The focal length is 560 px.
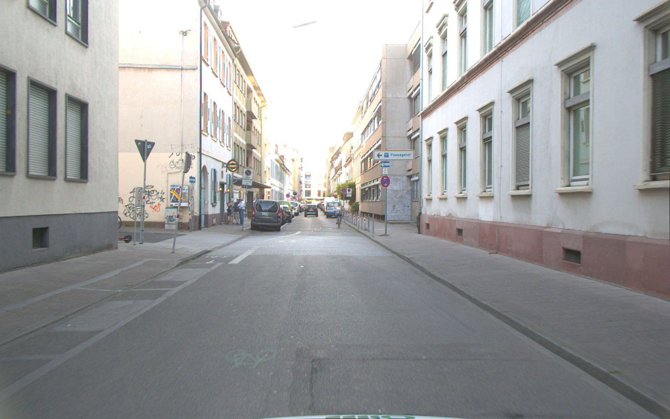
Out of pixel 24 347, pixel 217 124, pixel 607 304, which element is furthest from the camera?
pixel 217 124

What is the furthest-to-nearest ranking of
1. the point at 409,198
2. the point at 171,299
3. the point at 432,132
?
the point at 409,198 > the point at 432,132 > the point at 171,299

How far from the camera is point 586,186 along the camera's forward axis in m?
11.1

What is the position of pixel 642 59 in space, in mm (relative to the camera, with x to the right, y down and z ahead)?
(5015, -2324, 9368)

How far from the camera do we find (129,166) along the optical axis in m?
29.1

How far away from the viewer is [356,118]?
73.8 meters

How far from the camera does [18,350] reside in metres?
6.22

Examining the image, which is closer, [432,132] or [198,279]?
[198,279]

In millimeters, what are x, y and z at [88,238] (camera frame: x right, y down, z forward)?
(-6806, 837, 15223)

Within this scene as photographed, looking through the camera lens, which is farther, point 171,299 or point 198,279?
point 198,279

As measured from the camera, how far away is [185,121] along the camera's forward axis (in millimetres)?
29234

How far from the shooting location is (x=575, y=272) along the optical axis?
11.5 metres

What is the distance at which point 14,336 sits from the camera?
6.85 m

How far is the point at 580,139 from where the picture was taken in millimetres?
12293

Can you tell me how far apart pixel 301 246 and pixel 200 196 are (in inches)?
442

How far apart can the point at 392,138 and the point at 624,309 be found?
3918 centimetres

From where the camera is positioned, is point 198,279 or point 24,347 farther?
point 198,279

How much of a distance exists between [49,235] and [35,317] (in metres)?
5.74

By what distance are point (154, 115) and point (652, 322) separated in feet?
87.3

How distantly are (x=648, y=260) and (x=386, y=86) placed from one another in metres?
38.6

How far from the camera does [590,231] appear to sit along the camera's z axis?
1106 centimetres

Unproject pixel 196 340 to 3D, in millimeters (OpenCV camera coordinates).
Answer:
(-1655, 1478, 6485)

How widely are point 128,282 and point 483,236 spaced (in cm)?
1098
